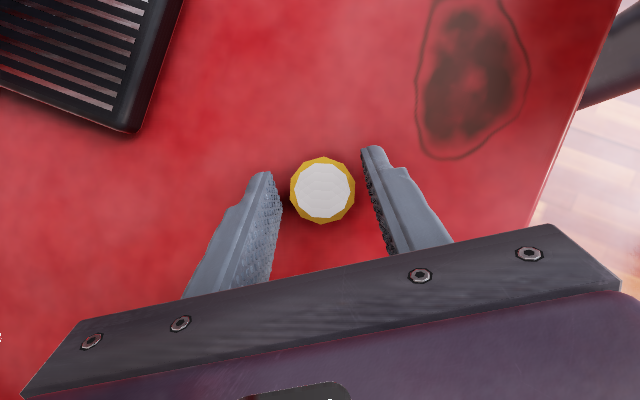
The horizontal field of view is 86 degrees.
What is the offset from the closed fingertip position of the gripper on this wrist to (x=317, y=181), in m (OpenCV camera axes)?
(-0.001, 0.001, -0.003)

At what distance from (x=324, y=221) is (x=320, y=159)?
3.3 cm

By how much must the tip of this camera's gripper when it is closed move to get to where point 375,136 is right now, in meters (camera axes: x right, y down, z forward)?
(0.033, -0.027, 0.019)

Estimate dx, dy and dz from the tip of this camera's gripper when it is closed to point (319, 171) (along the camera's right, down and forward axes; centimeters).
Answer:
(0.0, -0.4, -0.4)

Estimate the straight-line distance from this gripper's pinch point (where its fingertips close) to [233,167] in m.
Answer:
0.061

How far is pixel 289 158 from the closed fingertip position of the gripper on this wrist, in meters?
0.034

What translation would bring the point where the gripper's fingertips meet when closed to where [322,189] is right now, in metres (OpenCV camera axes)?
(0.001, 0.005, -0.004)

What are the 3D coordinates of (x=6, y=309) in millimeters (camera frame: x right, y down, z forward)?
(-210, 73, 231)

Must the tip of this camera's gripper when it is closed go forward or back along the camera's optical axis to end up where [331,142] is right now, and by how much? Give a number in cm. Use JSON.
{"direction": "forward", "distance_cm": 2.2}

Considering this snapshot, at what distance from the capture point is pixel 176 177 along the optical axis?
217 mm

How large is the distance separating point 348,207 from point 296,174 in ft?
0.107

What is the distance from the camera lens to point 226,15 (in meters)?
0.211

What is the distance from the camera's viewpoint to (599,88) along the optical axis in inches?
17.13

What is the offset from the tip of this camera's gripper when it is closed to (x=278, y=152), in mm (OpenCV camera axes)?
(-25, -18, 25)

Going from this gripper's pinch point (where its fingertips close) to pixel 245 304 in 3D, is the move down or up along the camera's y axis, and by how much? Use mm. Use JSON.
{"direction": "down", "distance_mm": 33}

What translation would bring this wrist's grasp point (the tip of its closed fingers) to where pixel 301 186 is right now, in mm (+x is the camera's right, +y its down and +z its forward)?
(-10, 4, -2)

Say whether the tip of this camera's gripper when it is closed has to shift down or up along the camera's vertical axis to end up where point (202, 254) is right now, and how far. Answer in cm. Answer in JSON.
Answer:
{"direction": "down", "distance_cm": 4.5}

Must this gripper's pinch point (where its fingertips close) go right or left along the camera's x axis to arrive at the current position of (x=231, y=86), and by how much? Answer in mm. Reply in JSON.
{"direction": "left", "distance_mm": 54}

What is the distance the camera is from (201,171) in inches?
8.47

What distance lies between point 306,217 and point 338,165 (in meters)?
0.032
